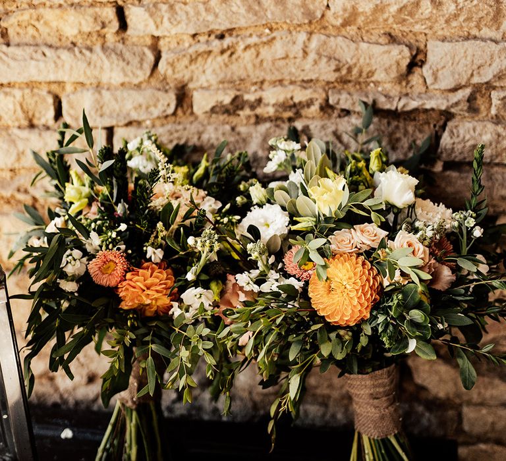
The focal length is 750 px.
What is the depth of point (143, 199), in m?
1.06
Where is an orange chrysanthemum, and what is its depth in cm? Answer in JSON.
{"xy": [346, 290], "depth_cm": 97.0}
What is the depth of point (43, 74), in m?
1.29
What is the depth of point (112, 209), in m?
1.10
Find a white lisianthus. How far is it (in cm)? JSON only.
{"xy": [266, 222], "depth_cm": 105.3}
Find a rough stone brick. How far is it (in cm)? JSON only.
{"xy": [283, 59], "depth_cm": 124.0}
